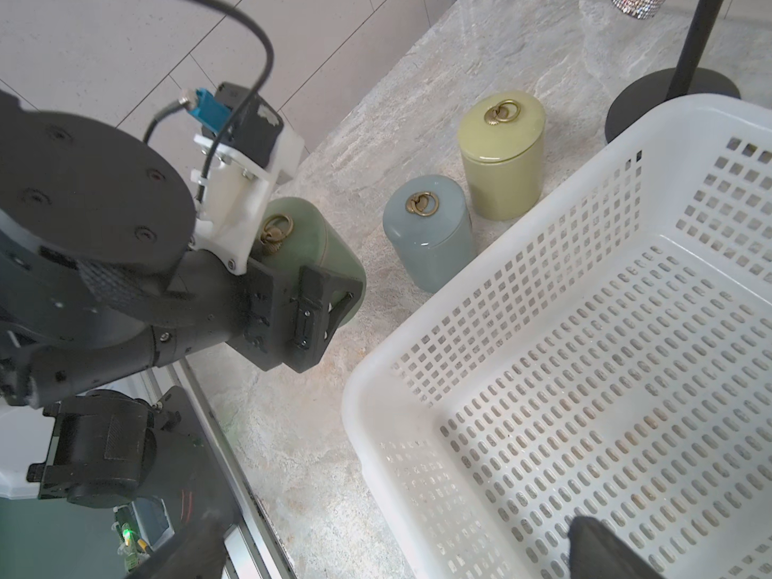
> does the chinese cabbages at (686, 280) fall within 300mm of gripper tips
Not in the image.
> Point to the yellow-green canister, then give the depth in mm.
(502, 158), 322mm
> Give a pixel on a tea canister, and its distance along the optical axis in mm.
(322, 246), 247mm
